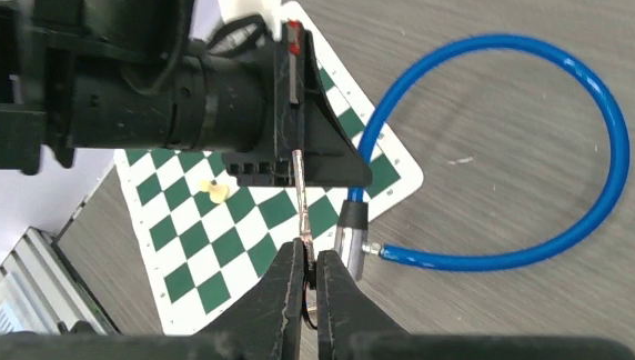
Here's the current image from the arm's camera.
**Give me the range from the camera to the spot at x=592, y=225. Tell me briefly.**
Estimated at 0.36 m.

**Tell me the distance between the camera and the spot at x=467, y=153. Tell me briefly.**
Around 0.46 m.

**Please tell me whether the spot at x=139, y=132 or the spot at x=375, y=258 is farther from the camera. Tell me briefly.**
The spot at x=375, y=258 lies farther out.

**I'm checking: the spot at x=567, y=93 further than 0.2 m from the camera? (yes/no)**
Yes.

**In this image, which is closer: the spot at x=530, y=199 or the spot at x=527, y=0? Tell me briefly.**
the spot at x=530, y=199

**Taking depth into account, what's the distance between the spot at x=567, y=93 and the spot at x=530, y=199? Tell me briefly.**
~0.11 m

